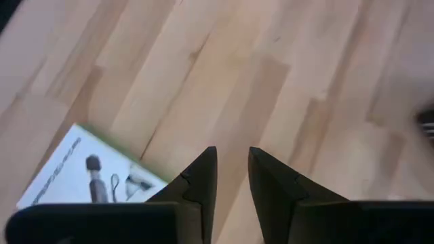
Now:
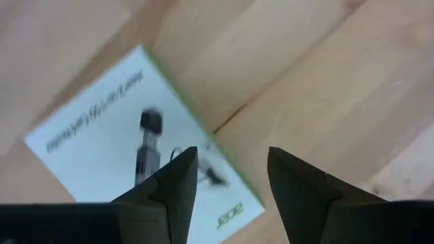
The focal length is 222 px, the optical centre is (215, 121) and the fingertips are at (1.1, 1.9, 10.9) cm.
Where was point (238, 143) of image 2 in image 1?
[158, 160]
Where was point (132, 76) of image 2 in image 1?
[74, 141]
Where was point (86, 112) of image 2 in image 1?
[51, 173]
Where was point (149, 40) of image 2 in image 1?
[83, 116]
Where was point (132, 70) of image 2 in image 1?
[73, 137]
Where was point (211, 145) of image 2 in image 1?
[137, 166]
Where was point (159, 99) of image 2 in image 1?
[94, 149]
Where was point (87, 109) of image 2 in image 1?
[52, 171]
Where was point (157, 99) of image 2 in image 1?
[93, 150]
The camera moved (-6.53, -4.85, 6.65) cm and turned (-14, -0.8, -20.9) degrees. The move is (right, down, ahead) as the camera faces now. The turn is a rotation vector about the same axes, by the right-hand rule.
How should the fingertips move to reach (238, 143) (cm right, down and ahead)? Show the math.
Match in image 1: (158, 160)
Lens distortion: small
Without the rotation = (158, 160) rotated by (14, 0.8, 20.9) degrees = (161, 84)
Parallax in x = 161 - 238 = -77 px
Pixels from centre = 161 - 215 = -54 px
Depth = (focal length * move right - pixels from centre * move ahead) / parallax = (222 * (-6.53) - (-54) * 6.65) / (-77) = (-1449.66 - (-359.1)) / (-77) = -1090.56 / (-77) = 14.2 cm
Right of the camera = (x - centre x) * depth / focal length = (238 - 215) * 14.2 / 222 = 1.5 cm
Down from the camera = (y - centre y) * depth / focal length = (143 - 121) * 14.2 / 222 = 1.4 cm
Offset = (right, down, depth) - fingertips = (1.5, 1.4, 14.2) - (1.1, 1.9, 10.9) = (0.4, -0.5, 3.3) cm
Between the fingers? no
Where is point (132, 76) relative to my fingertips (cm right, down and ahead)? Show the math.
Match in image 1: (74, 141)
Lens distortion: small
Without the rotation = (74, 141) rotated by (14, 0.8, 20.9) degrees = (85, 35)
Parallax in x = 85 - 132 = -47 px
Pixels from centre = 85 - 215 = -130 px
Depth = (focal length * move right - pixels from centre * move ahead) / parallax = (222 * (-6.53) - (-130) * 6.65) / (-47) = (-1449.66 - (-864.5)) / (-47) = -585.16 / (-47) = 12.5 cm
Right of the camera = (x - centre x) * depth / focal length = (132 - 215) * 12.5 / 222 = -4.7 cm
Down from the camera = (y - centre y) * depth / focal length = (76 - 121) * 12.5 / 222 = -2.5 cm
Offset = (right, down, depth) - fingertips = (-4.7, -2.5, 12.5) - (1.1, 1.9, 10.9) = (-5.8, -4.4, 1.6) cm
Between the fingers? no
